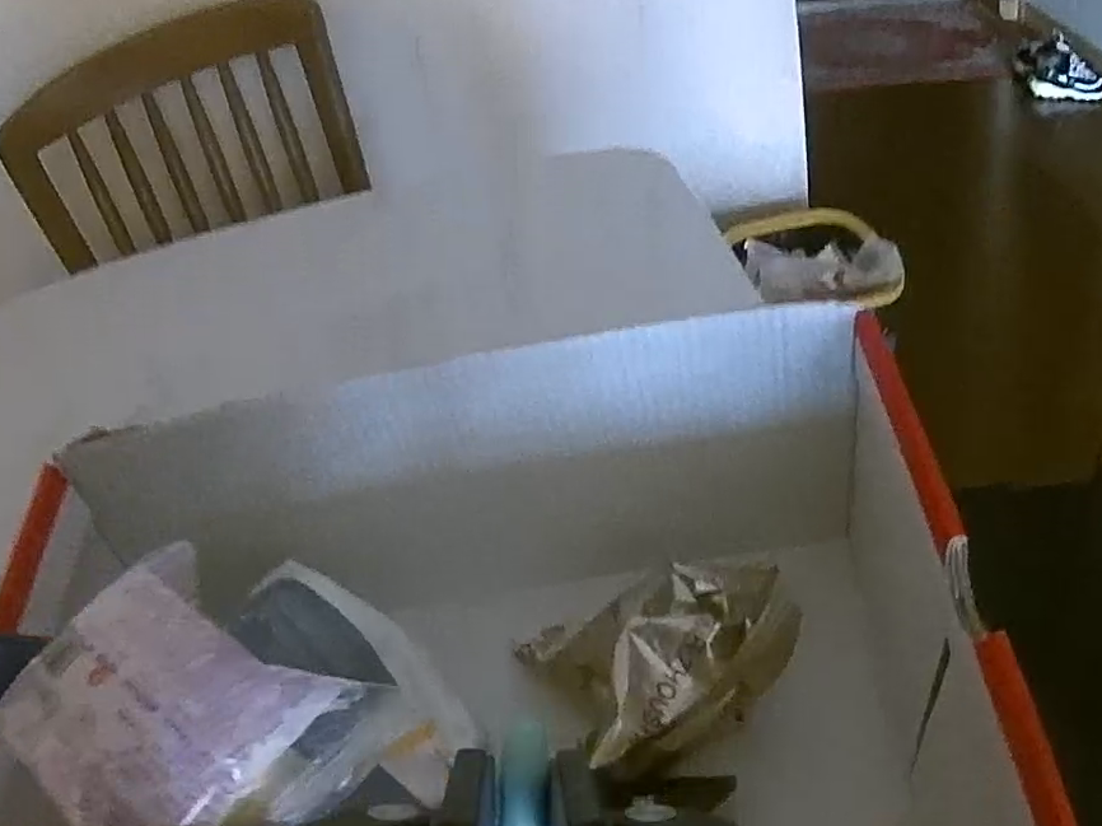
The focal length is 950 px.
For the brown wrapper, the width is 5.1 centimeters.
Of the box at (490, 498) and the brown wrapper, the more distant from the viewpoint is the box.
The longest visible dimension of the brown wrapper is 7.4 centimeters.
